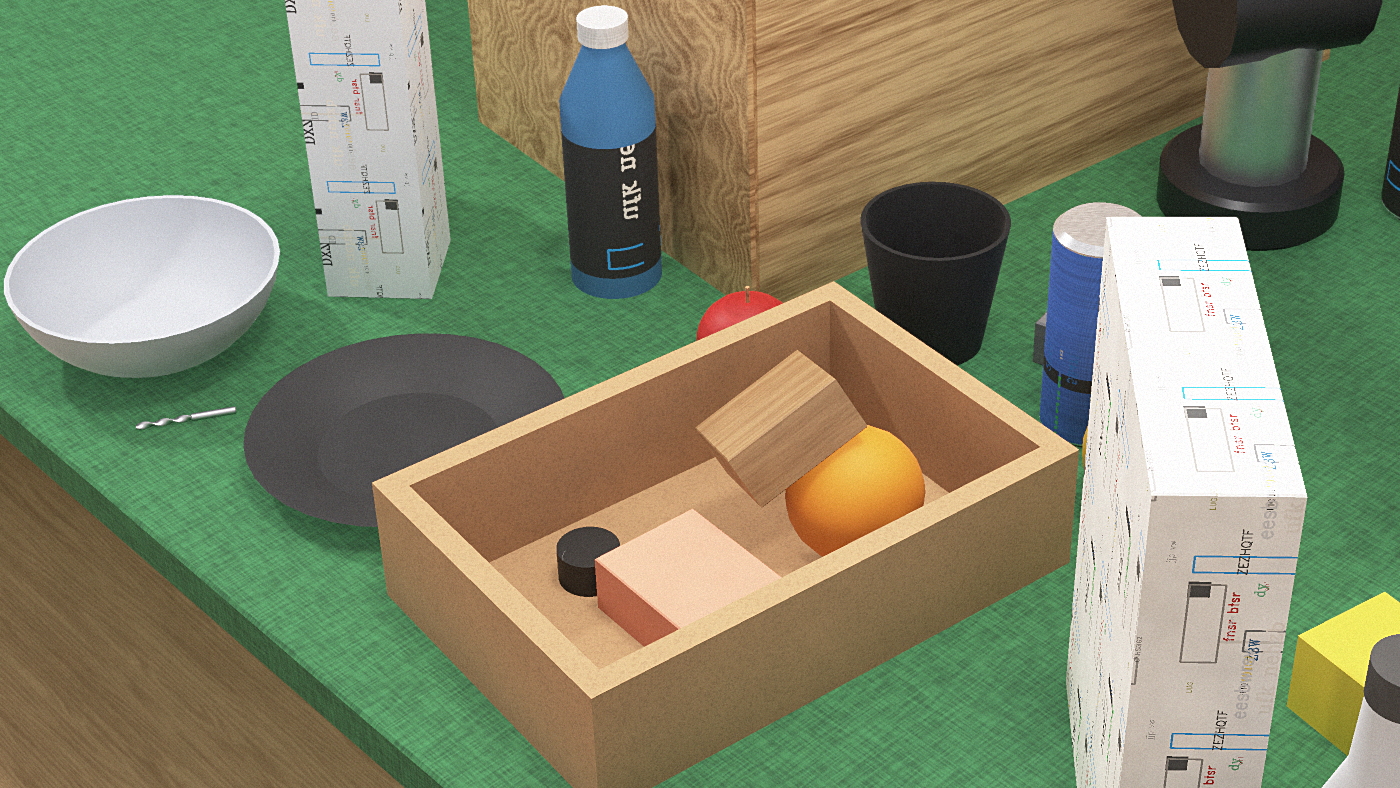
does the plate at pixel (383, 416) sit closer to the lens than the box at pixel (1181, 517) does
Nope
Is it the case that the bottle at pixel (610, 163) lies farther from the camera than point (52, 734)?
Nope
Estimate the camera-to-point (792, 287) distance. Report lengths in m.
The depth is 1.44 m.
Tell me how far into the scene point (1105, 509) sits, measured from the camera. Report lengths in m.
Roughly 0.99 m from the viewpoint.
